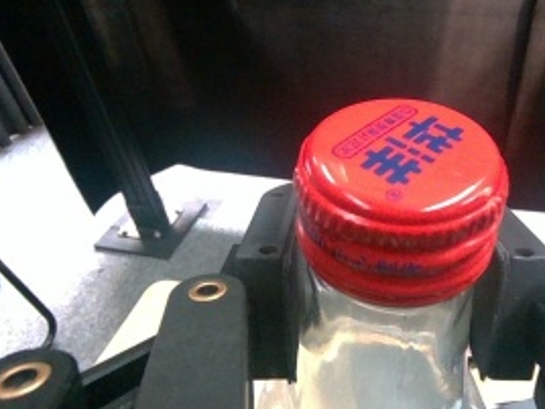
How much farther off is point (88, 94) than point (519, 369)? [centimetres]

Something like 125 centimeters.

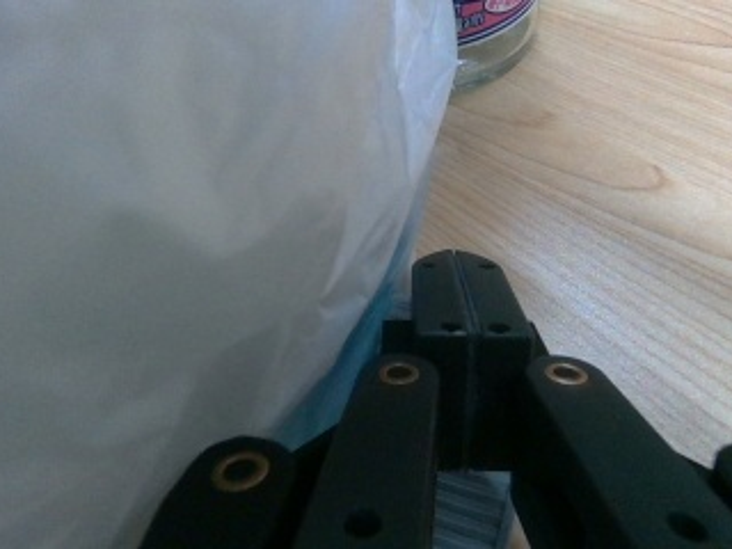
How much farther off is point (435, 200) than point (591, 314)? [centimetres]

Something like 3 centimeters.

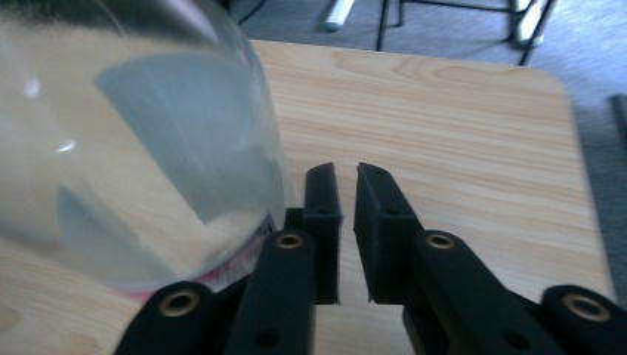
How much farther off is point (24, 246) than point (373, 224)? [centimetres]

Something like 11 centimeters.

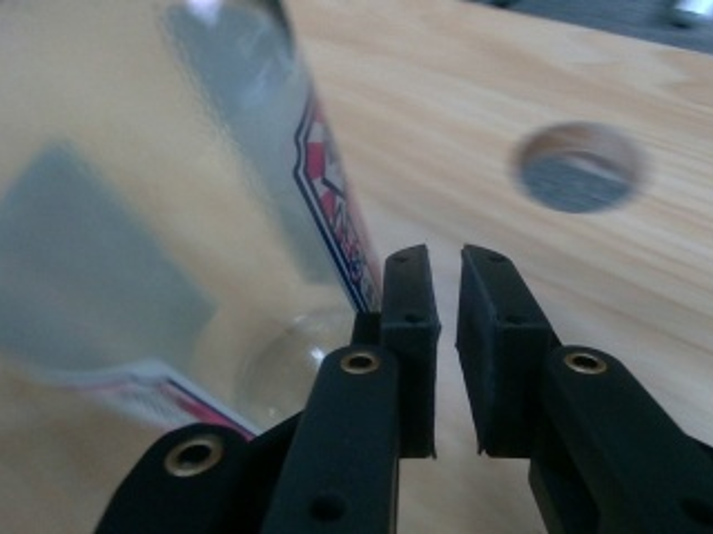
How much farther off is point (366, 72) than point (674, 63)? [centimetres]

Something like 5 centimeters.

